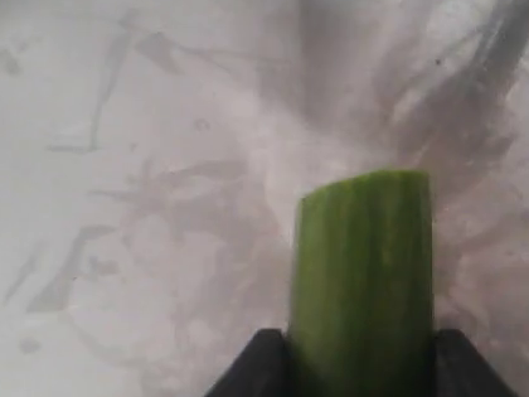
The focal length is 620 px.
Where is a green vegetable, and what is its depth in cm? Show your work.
Position in the image: (360, 316)
Edge pixels: (290, 356), (432, 356)
Apparent span = 432 - 290 = 142 px
Real span ~ 2.4 cm
Depth = focal length * real span / apparent span = 620 * 2.4 / 142 = 10.5 cm
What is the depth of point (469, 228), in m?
0.134
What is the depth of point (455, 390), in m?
0.090
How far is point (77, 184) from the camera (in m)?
0.154
